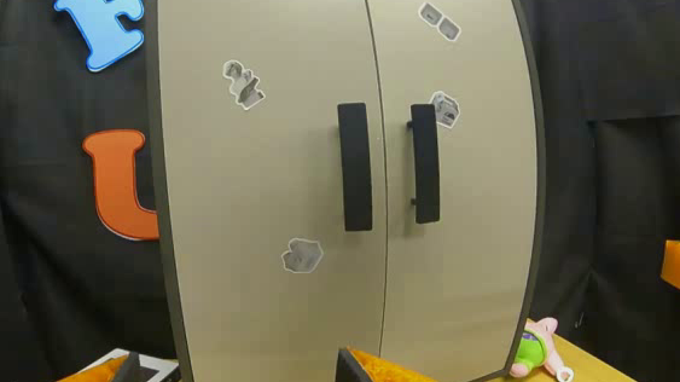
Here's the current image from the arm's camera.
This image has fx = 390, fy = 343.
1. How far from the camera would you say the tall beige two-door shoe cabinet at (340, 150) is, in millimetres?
Estimated at 416 mm.
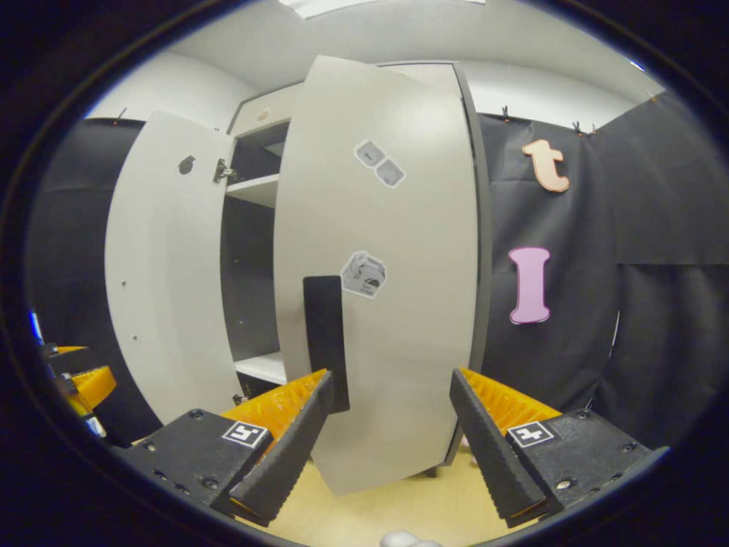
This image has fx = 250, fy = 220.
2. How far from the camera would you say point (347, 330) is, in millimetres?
Estimated at 308 mm.
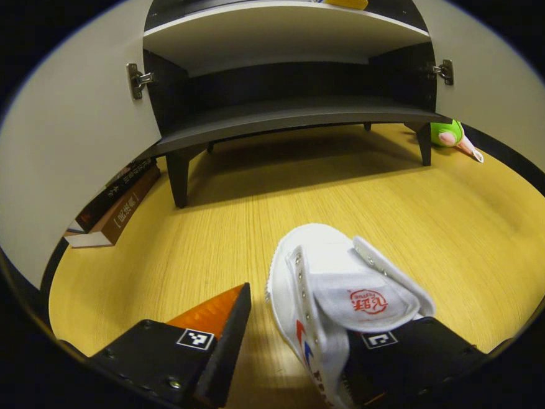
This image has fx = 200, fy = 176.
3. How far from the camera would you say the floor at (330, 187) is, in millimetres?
Estimated at 281 mm.
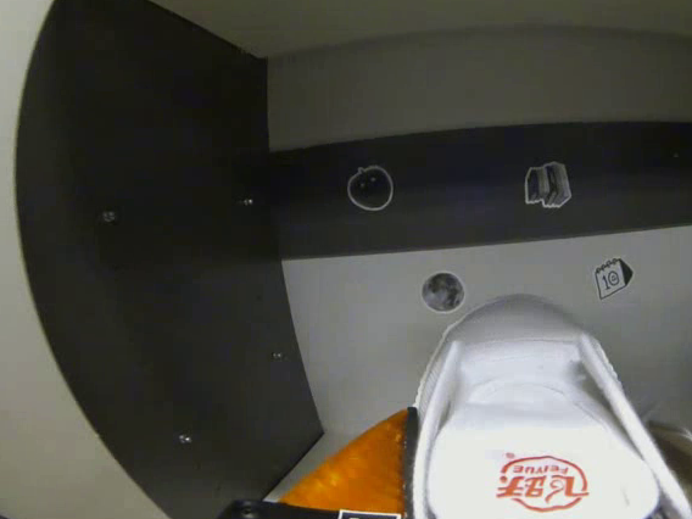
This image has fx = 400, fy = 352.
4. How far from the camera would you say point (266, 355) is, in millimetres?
Estimated at 331 mm.
